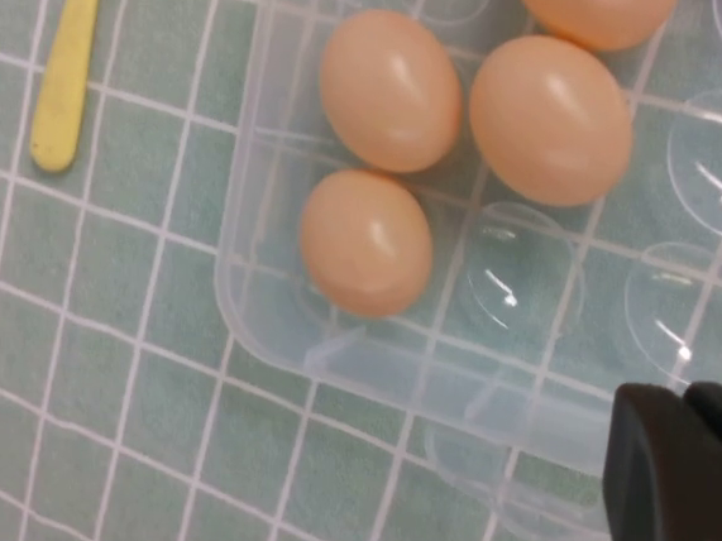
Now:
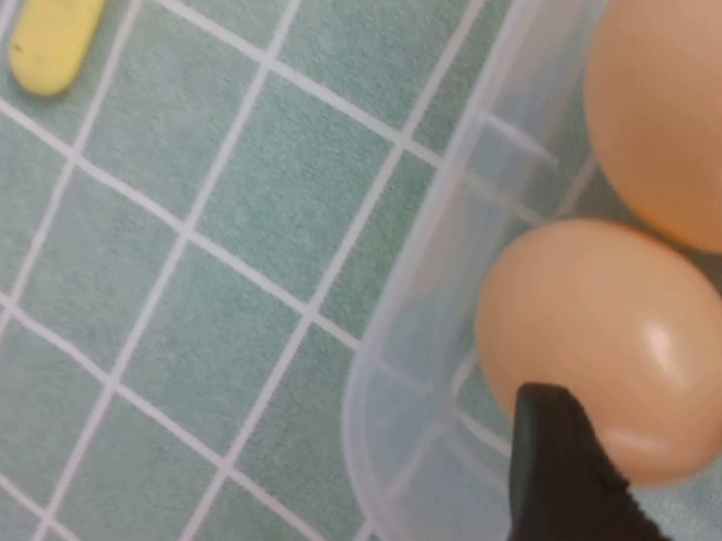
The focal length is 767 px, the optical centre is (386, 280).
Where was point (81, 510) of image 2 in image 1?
[137, 433]
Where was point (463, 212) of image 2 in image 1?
[320, 178]
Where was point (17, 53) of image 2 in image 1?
[35, 148]
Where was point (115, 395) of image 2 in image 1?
[142, 350]
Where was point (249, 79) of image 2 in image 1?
[180, 129]
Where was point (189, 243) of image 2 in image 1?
[166, 240]
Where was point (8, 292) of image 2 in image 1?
[60, 304]
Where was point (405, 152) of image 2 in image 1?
[280, 151]
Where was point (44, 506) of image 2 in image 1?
[114, 438]
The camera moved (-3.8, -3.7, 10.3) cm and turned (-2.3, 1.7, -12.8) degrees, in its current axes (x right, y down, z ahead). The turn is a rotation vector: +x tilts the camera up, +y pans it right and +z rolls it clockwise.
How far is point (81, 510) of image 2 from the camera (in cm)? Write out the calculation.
Same point in image 1: (137, 433)
Lens distortion: small
Without the rotation = (137, 433) rotated by (2.3, -1.7, 12.8) degrees = (89, 341)
Shift in y = 341 - 510 = -169 px
Pixels from centre = 341 - 280 = 61 px
Depth = (focal length * move down - pixels from centre * move ahead) / shift = (767 * (-3.7) - 61 * 10.3) / (-169) = (-2837.9 - 628.3) / (-169) = -3466.2 / (-169) = 20.5 cm
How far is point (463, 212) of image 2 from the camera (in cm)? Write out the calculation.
Same point in image 1: (320, 178)
Lens distortion: small
Without the rotation = (320, 178) rotated by (2.3, -1.7, 12.8) degrees = (325, 132)
Shift in x = 325 - 463 = -138 px
Pixels from centre = 325 - 386 = -61 px
Depth = (focal length * move right - pixels from centre * move ahead) / shift = (767 * (-3.8) - (-61) * 10.3) / (-138) = (-2914.6 - (-628.3)) / (-138) = -2286.3 / (-138) = 16.6 cm
